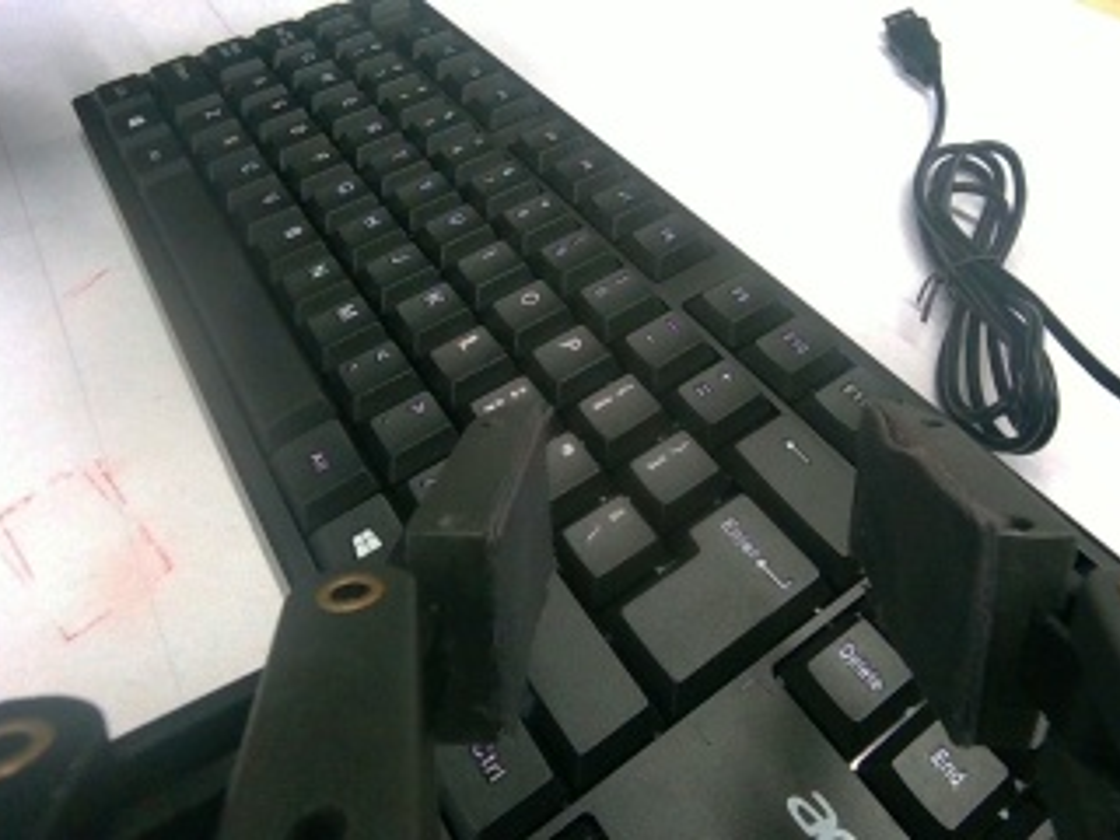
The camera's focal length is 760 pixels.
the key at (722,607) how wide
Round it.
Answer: 2 centimetres
